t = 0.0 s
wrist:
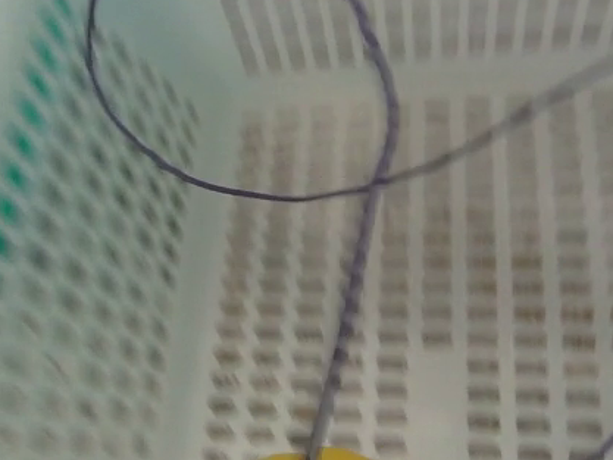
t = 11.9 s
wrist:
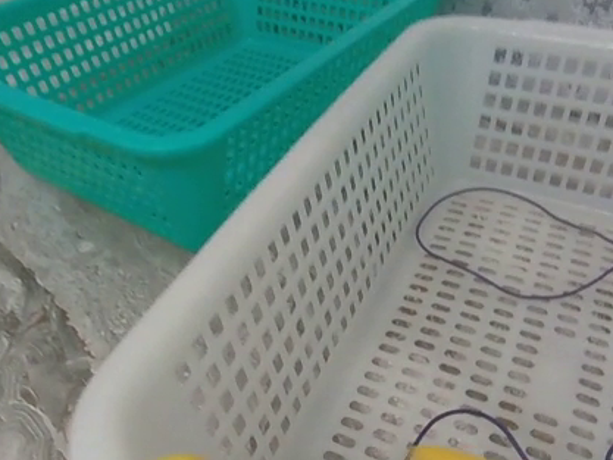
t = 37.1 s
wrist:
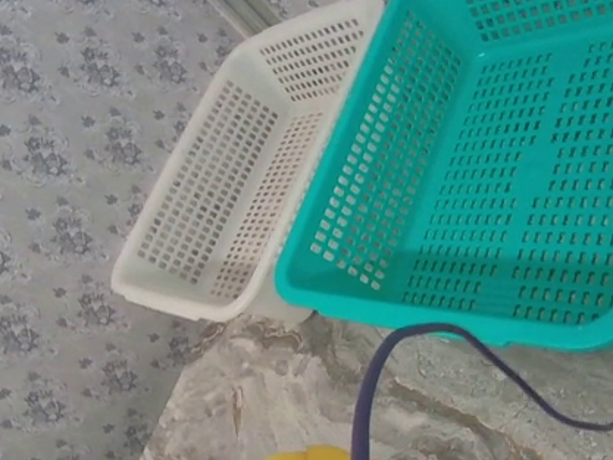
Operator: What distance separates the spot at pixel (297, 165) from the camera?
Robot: approx. 69.3 cm
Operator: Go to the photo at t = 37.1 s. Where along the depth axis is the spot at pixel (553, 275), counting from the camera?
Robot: approx. 40.9 cm
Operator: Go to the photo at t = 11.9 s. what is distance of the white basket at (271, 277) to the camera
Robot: approx. 22.2 cm
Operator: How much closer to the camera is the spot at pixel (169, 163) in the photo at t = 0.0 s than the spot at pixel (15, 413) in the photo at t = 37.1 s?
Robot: 35.4 cm
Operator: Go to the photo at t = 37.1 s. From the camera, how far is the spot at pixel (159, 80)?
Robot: approx. 68.1 cm
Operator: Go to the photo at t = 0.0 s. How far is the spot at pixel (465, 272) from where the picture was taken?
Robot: approx. 21.1 cm
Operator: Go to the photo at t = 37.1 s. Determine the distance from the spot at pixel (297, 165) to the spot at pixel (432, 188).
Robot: approx. 21.2 cm
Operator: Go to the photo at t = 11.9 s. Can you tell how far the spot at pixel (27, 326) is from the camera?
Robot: approx. 31.8 cm
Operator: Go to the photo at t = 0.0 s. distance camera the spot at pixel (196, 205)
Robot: approx. 23.8 cm
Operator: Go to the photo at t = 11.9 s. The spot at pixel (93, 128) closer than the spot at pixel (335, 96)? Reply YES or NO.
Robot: YES
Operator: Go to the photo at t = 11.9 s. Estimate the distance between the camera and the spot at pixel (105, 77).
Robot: approx. 48.9 cm
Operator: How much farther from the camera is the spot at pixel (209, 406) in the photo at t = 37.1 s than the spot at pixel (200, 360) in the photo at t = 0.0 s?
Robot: 35.7 cm
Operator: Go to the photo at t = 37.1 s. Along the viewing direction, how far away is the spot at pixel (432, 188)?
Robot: approx. 52.6 cm
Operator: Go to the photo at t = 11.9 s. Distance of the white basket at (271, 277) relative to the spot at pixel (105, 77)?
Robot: approx. 34.3 cm
